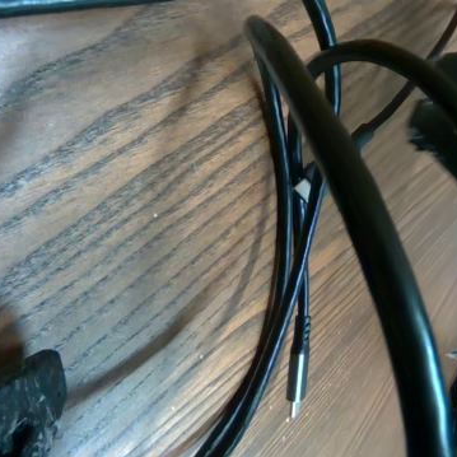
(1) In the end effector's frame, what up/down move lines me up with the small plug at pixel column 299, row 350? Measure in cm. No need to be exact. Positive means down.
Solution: 5
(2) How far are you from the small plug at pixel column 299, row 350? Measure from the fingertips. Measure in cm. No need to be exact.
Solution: 9
